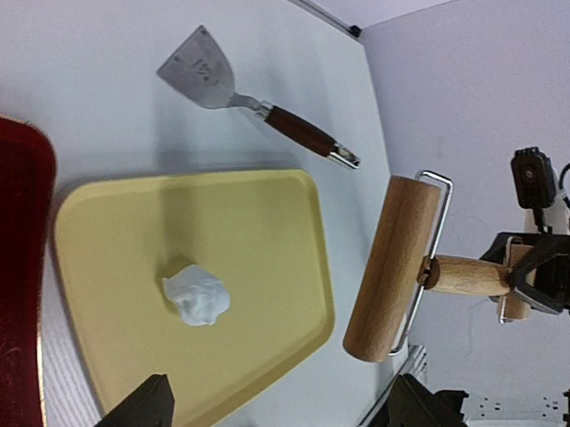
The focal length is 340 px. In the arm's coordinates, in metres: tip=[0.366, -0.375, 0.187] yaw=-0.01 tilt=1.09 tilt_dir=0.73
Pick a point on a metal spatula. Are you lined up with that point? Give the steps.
Metal spatula: at (210, 72)
Spot straight below the gripper: (81, 326)
Error right in the image ~ 0.095 m
Error up in the image ~ 0.241 m
Image right, in the arm's axes = (cos(yaw), sin(yaw)) = (cos(-0.01), sin(-0.01)) = (1.000, -0.010)
Image up, in the arm's axes = (-sin(yaw), cos(yaw)) = (0.010, 1.000)
Move = error right * image right + error up * image up = 0.095 * (1.000, -0.010) + 0.241 * (0.010, 1.000) = (0.097, 0.240) m
New position = tip + move = (0.366, -0.375) + (0.097, 0.240) = (0.463, -0.135) m
Length of the move = sqrt(0.097**2 + 0.240**2) = 0.259 m
Lined up (within 0.02 m)? 0.259 >= 0.02, so no
